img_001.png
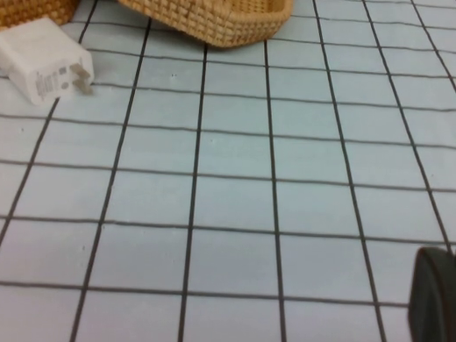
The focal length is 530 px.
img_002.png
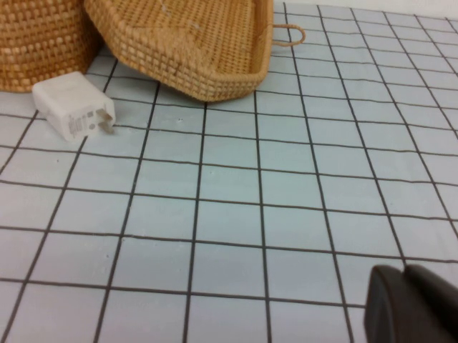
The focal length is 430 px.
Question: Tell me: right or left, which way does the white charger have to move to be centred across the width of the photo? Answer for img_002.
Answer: right

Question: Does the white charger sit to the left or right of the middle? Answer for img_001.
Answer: left

